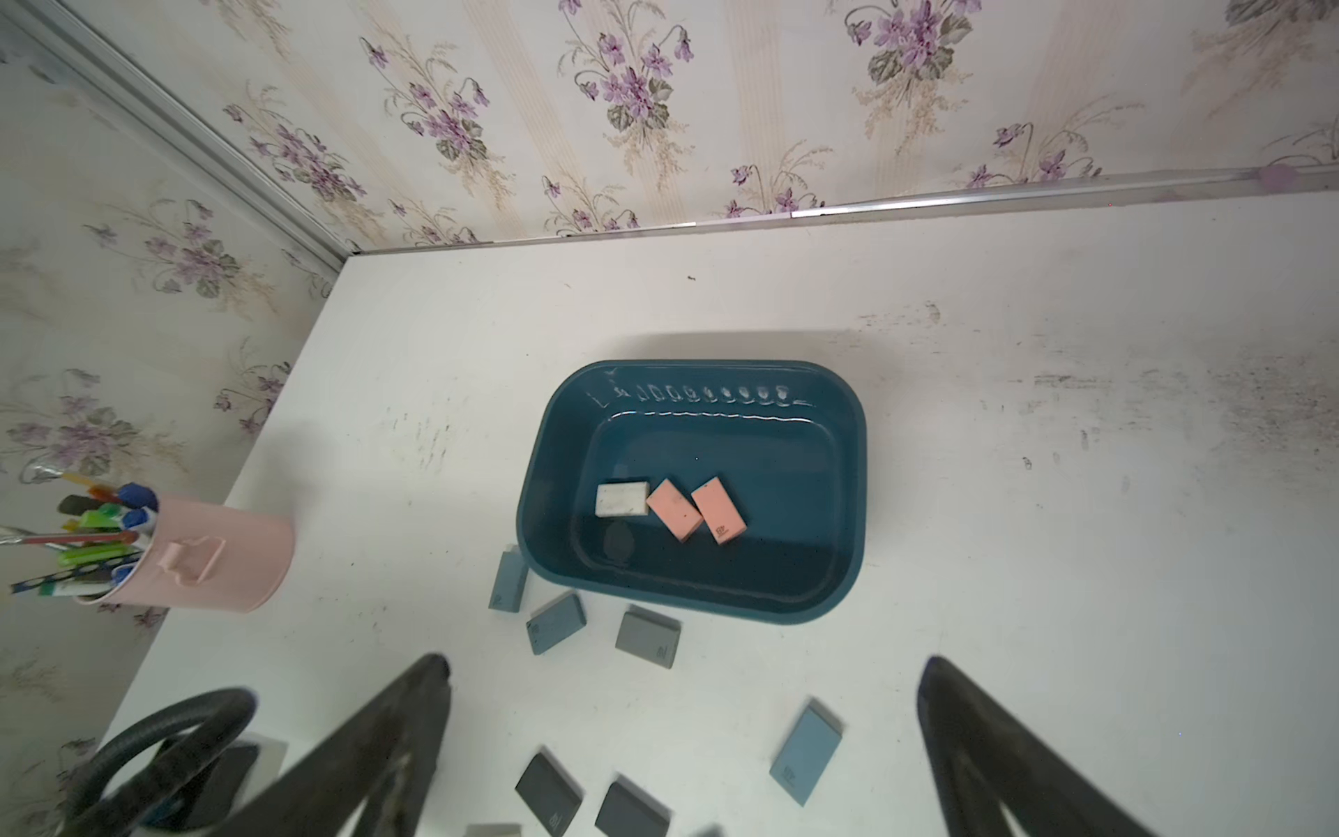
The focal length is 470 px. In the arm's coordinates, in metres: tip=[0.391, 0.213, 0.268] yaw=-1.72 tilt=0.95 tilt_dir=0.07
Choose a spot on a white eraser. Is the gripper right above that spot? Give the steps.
White eraser: pixel (621, 498)
Spot straight below the gripper: (787, 670)
Error right in the picture ≈ -0.123 m
Error up in the picture ≈ 0.118 m
Picture right, in the arm's axes = (cos(yaw), sin(yaw)) = (cos(-1.72), sin(-1.72)) = (-0.149, -0.989)
Picture up, in the arm's axes = (-sin(yaw), cos(yaw)) = (0.989, -0.149)
Move = error right · picture right + error up · picture up = -0.123 · (-0.149, -0.989) + 0.118 · (0.989, -0.149) = (0.135, 0.104) m
Target = tip + move = (0.391, 0.213) + (0.135, 0.104) = (0.526, 0.317) m
Length of the move = √(0.135² + 0.104²) = 0.170 m
Lined up (within 0.02 m)? 0.170 ≥ 0.02, so no
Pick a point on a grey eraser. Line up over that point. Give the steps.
Grey eraser: pixel (560, 620)
Spot straight below the gripper: (787, 670)
Error right in the picture ≈ -0.171 m
Error up in the picture ≈ 0.031 m
Picture right, in the arm's axes = (cos(yaw), sin(yaw)) = (cos(-1.72), sin(-1.72)) = (-0.149, -0.989)
Picture up, in the arm's axes = (-sin(yaw), cos(yaw)) = (0.989, -0.149)
Move = error right · picture right + error up · picture up = -0.171 · (-0.149, -0.989) + 0.031 · (0.989, -0.149) = (0.056, 0.165) m
Target = tip + move = (0.391, 0.213) + (0.056, 0.165) = (0.447, 0.378) m
Length of the move = √(0.056² + 0.165²) = 0.174 m
Lined up before the move (within 0.02 m)? 0.174 ≥ 0.02, so no
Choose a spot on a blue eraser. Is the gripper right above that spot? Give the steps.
Blue eraser: pixel (811, 745)
Spot straight below the gripper: (787, 670)
Error right in the picture ≈ 0.012 m
Error up in the picture ≈ -0.039 m
Picture right, in the arm's axes = (cos(yaw), sin(yaw)) = (cos(-1.72), sin(-1.72)) = (-0.149, -0.989)
Picture up, in the arm's axes = (-sin(yaw), cos(yaw)) = (0.989, -0.149)
Move = error right · picture right + error up · picture up = 0.012 · (-0.149, -0.989) + (-0.039) · (0.989, -0.149) = (-0.040, -0.006) m
Target = tip + move = (0.391, 0.213) + (-0.040, -0.006) = (0.351, 0.207) m
Length of the move = √((-0.040)² + (-0.006)²) = 0.040 m
Lined up (within 0.02 m)? 0.040 ≥ 0.02, so no
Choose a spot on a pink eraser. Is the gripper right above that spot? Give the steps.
Pink eraser: pixel (718, 510)
Spot straight below the gripper: (787, 670)
Error right in the picture ≈ -0.041 m
Error up in the picture ≈ 0.103 m
Picture right, in the arm's axes = (cos(yaw), sin(yaw)) = (cos(-1.72), sin(-1.72)) = (-0.149, -0.989)
Picture up, in the arm's axes = (-sin(yaw), cos(yaw)) = (0.989, -0.149)
Move = error right · picture right + error up · picture up = -0.041 · (-0.149, -0.989) + 0.103 · (0.989, -0.149) = (0.108, 0.025) m
Target = tip + move = (0.391, 0.213) + (0.108, 0.025) = (0.499, 0.238) m
Length of the move = √(0.108² + 0.025²) = 0.111 m
Lined up (within 0.02 m)? 0.111 ≥ 0.02, so no
